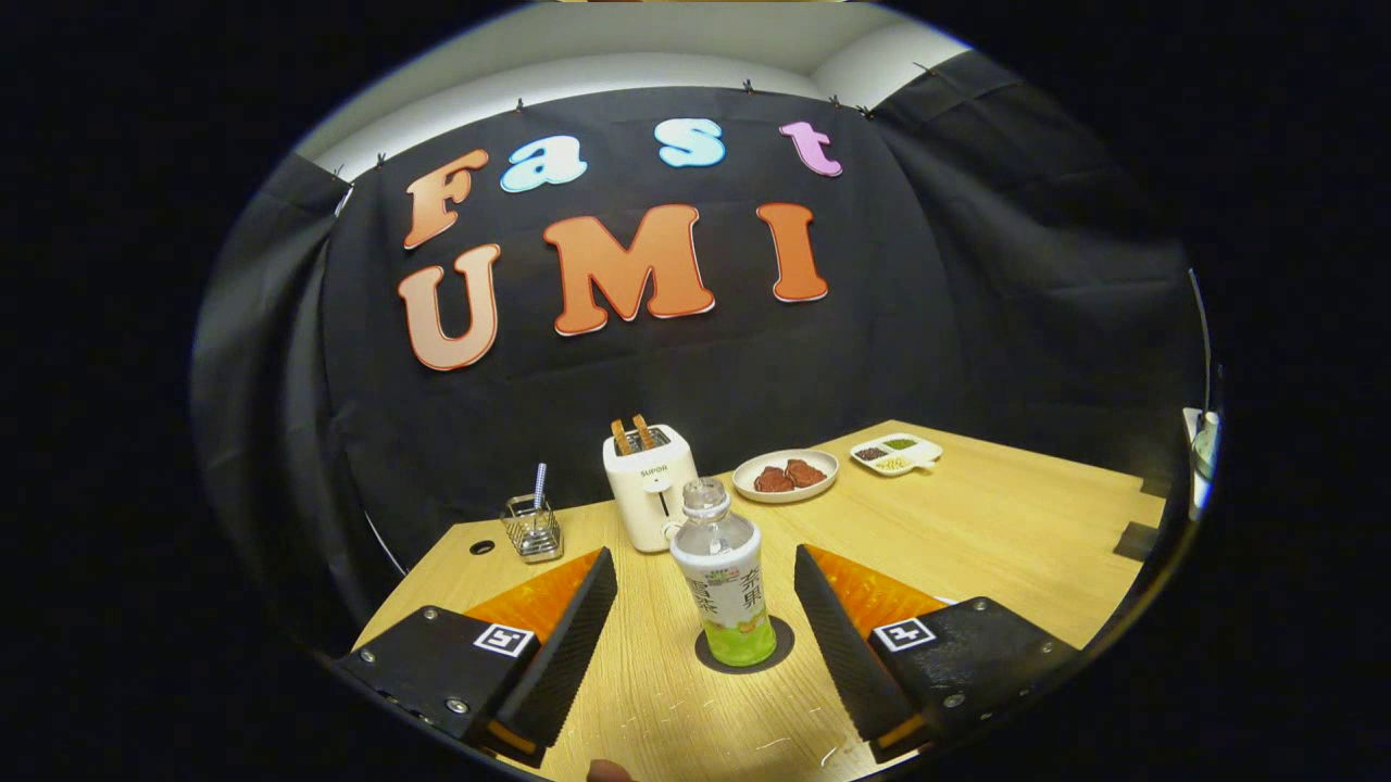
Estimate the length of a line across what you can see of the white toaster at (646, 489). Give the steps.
Physical size ≈ 10.8 cm
Endpoints: (616, 500), (697, 473)
Size in the image = √((697 - 616)² + (500 - 473)²) = 85 px
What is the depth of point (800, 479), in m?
0.54
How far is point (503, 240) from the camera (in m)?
0.60
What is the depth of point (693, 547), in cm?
17.5
